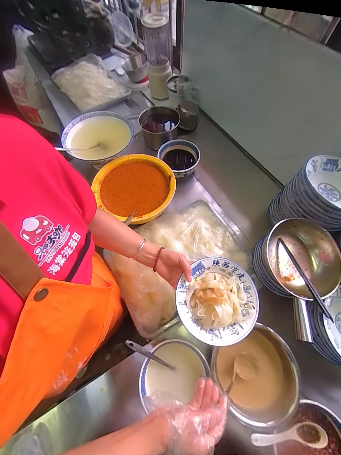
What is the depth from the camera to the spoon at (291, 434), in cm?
40.9
